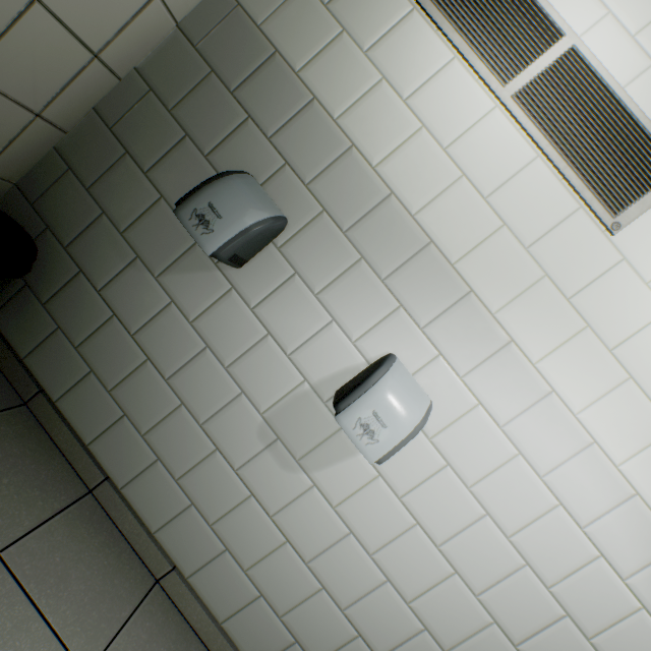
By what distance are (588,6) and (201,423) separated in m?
2.22

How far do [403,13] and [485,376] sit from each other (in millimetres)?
1458

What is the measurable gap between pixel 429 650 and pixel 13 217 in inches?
103

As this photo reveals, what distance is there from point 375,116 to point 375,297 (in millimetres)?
719

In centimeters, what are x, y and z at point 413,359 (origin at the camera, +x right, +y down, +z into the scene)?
(36, 14, 132)

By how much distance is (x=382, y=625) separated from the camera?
1.38 meters

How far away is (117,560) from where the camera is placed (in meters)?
1.38

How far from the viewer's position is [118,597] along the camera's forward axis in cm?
130

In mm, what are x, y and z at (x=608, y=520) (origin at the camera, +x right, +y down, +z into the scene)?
(1101, 757, 1266)

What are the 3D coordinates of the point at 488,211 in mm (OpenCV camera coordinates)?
(635, -445, 1266)

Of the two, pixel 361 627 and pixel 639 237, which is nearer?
pixel 639 237

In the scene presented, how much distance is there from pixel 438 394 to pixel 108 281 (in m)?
1.51

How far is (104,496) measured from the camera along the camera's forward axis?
147 centimetres

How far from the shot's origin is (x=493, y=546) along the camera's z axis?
51.8 inches

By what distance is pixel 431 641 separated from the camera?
136cm

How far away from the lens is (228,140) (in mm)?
1363

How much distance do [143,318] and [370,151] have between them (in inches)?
47.1

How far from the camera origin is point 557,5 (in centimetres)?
121

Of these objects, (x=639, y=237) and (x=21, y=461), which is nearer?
(x=639, y=237)

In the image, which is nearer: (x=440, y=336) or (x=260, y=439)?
(x=440, y=336)

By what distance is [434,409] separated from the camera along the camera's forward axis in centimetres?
132
